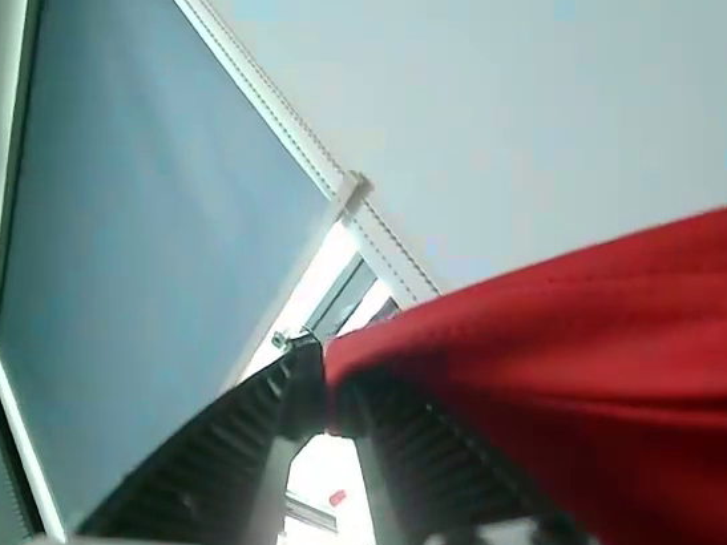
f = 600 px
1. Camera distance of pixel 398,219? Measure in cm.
53.7
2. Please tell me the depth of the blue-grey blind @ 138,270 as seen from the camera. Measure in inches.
40.1
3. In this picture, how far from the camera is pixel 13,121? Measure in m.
1.370
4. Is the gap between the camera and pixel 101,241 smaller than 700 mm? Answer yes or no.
no
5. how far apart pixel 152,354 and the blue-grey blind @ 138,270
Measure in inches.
5.6
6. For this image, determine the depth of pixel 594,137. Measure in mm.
415
